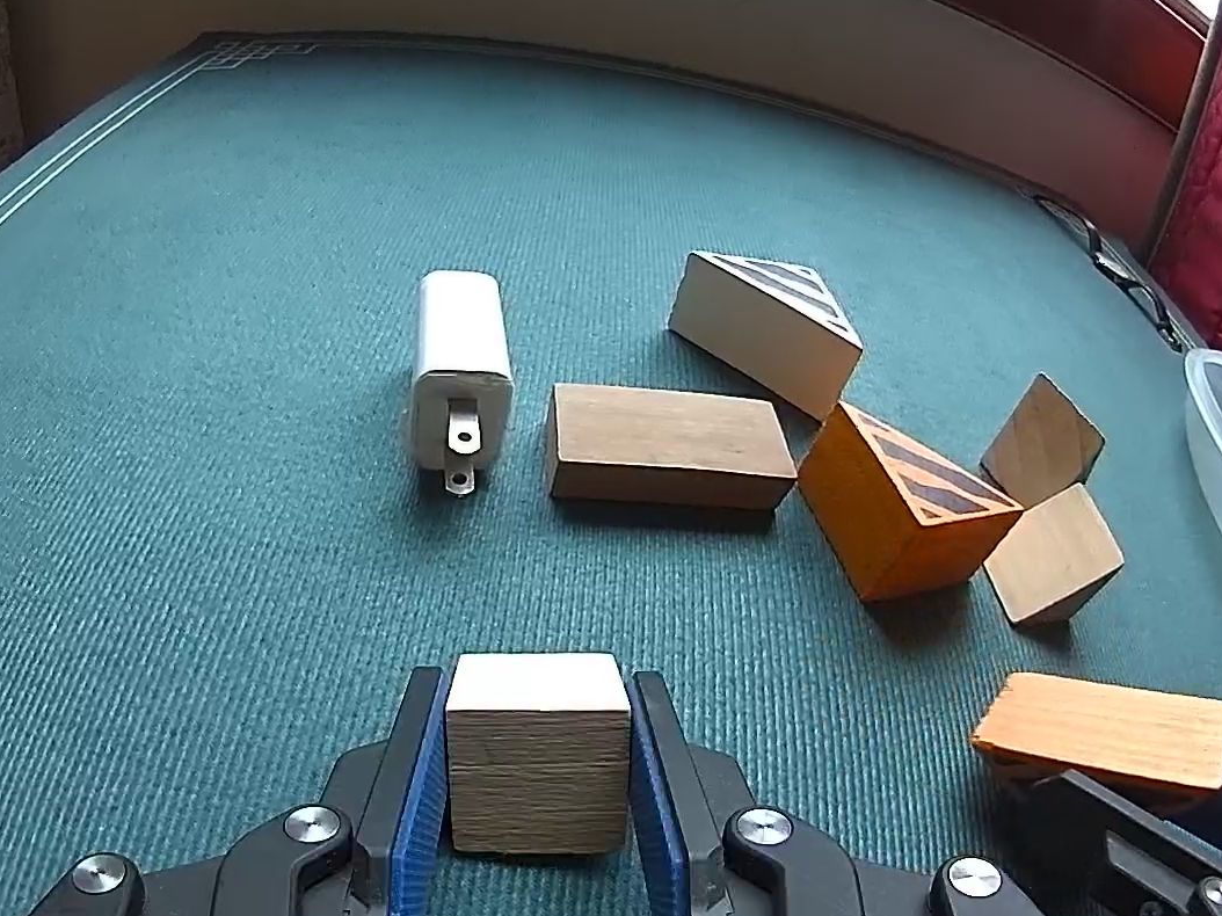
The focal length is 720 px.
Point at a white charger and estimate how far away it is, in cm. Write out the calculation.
Position in the image: (463, 369)
Edges: (412, 379), (512, 388)
Apparent size = sqrt((512 - 412)^2 + (388 - 379)^2) = 100 px
Physical size ≈ 2.2 cm
Depth = focal length * physical size / apparent size = 720 * 2.2 / 100 = 15.8 cm
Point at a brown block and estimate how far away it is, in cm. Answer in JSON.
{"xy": [1055, 558], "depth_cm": 16.1}
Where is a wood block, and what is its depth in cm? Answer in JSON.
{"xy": [908, 521], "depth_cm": 14.4}
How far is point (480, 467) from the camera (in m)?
0.17
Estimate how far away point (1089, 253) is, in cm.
39.3
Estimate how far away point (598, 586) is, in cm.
15.7
